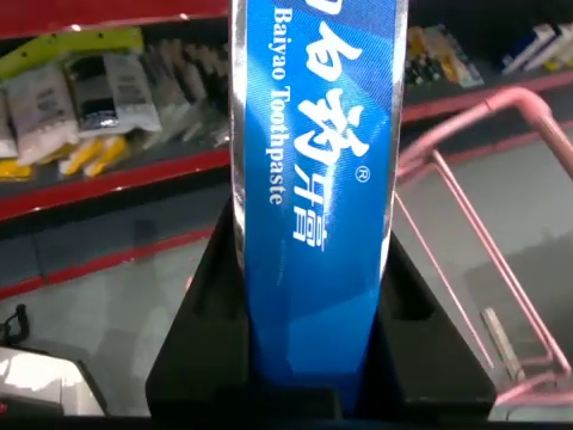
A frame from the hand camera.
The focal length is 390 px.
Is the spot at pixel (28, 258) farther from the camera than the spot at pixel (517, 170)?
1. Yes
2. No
2.
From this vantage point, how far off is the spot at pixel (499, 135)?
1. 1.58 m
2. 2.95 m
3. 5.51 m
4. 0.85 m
1.
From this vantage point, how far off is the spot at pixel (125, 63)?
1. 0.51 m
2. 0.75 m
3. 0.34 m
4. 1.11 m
2.
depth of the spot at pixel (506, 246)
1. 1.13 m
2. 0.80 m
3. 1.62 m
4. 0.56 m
3.
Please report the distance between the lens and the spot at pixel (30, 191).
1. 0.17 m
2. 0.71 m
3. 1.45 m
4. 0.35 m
2.
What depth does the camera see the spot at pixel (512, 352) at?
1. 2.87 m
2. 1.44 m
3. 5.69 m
2.
